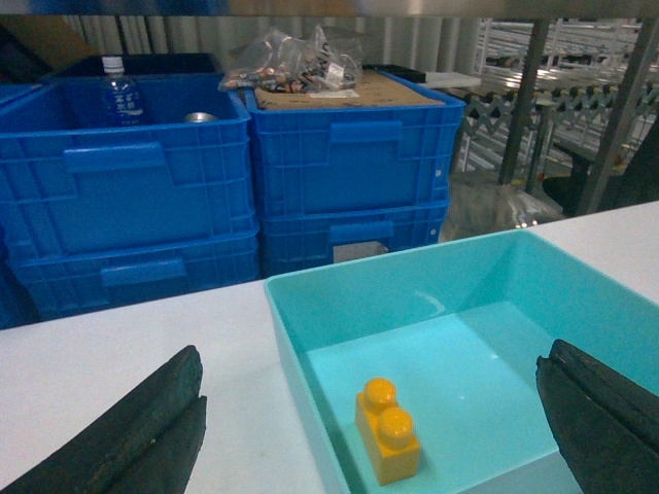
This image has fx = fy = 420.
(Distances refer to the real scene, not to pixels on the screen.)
The segment joining pixel (257, 51) and pixel (79, 161) has a length of 39 centimeters.
A straight line from pixel (90, 472) to pixel (362, 205) would be 61 centimeters long.
distance from pixel (360, 210) to pixel (345, 293) is roughly 26 centimeters
Of pixel (345, 293) and pixel (90, 472), the lower depth value goes to pixel (90, 472).
Pixel (360, 210) appears at a camera distance of 67 centimeters.
